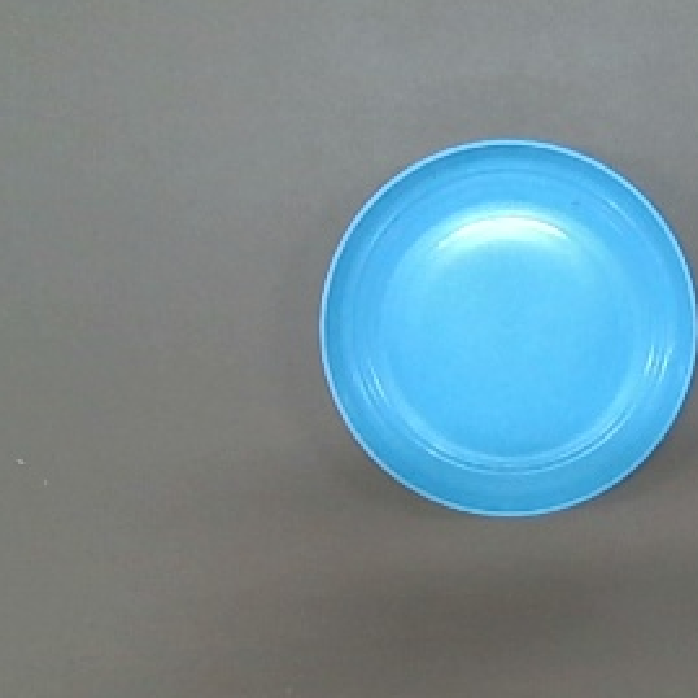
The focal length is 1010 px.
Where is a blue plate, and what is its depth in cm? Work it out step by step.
Location: (507, 304)
Edge pixels: (509, 141), (509, 515)
Apparent size = 515 - 141 = 374 px
Physical size ≈ 19.7 cm
Distance = focal length * physical size / apparent size = 1010 * 19.7 / 374 = 53.2 cm
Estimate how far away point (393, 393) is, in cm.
54.8
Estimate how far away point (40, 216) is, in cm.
54.5
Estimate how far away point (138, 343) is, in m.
0.556
